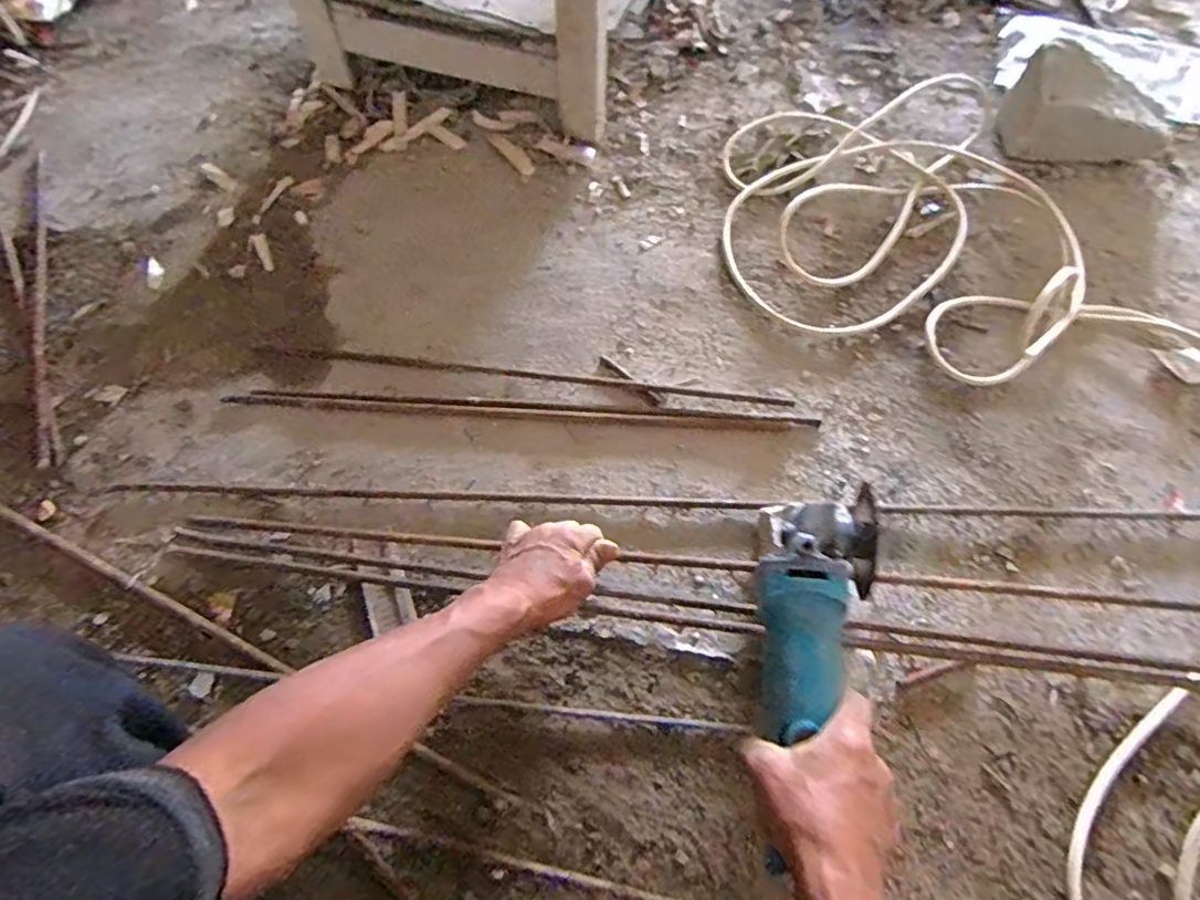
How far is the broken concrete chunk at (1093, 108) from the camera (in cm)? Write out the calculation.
Endpoints: (993, 128), (1169, 129)
Actual size ~ 23.3 cm
Size in the image = sqrt((1169 - 993)**2 + (129 - 128)**2) = 176 px
Focal length ~ 640 px
Depth = focal length * actual size / size in the image = 640 * 23.3 / 176 = 84.7 cm
